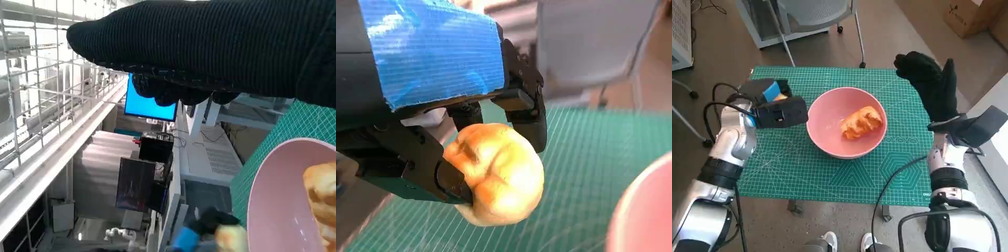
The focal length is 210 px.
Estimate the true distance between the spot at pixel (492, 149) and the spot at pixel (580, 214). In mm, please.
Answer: 143 millimetres
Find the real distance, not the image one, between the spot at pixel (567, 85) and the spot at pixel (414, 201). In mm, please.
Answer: 878 millimetres
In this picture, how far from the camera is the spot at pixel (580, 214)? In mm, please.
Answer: 203 millimetres
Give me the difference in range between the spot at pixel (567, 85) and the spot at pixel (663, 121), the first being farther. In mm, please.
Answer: 689 millimetres
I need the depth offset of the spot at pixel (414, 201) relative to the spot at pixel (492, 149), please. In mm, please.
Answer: 141 millimetres
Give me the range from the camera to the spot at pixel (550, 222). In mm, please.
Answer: 203 millimetres
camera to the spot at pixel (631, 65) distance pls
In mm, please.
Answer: 866 millimetres
